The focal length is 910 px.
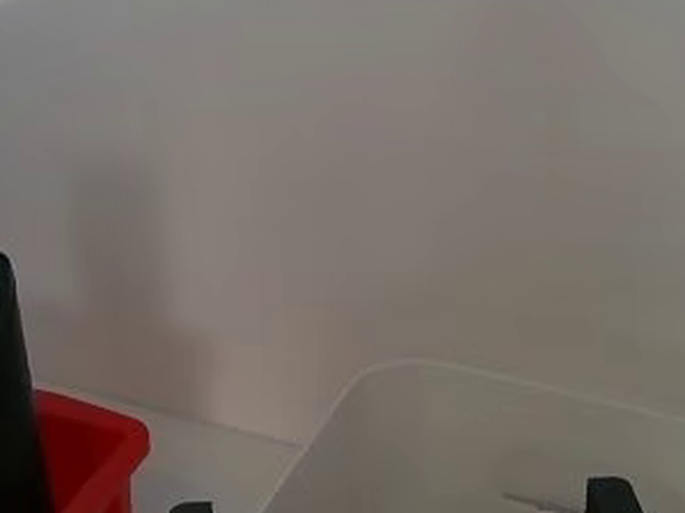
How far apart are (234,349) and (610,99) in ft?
0.775

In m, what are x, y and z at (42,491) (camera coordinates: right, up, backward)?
(-0.117, -0.092, -0.360)

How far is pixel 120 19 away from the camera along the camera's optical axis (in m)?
0.426

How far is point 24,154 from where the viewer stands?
478 mm

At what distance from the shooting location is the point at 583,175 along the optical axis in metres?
0.381

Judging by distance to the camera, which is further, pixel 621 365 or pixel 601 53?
pixel 621 365

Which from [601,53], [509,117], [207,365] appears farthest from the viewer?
[207,365]

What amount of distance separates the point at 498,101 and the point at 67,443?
9.35 inches

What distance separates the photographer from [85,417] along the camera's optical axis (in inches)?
15.54

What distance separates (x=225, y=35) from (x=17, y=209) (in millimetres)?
167

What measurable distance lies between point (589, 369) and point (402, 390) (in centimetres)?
10.6

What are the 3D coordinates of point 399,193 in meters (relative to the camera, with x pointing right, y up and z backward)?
(0.027, 0.029, -0.415)

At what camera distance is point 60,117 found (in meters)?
0.461

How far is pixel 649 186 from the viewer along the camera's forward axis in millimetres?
373

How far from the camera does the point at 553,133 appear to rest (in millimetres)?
378

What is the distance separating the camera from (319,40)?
39.7 cm

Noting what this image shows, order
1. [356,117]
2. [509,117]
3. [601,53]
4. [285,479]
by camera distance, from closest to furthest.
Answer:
[285,479], [601,53], [509,117], [356,117]

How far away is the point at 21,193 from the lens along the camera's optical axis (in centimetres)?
49.0

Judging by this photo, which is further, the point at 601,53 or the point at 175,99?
the point at 175,99

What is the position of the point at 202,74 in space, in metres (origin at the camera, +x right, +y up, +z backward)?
(-0.065, 0.085, -0.424)

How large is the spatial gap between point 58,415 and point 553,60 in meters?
0.259

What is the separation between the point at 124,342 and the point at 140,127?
13.0cm
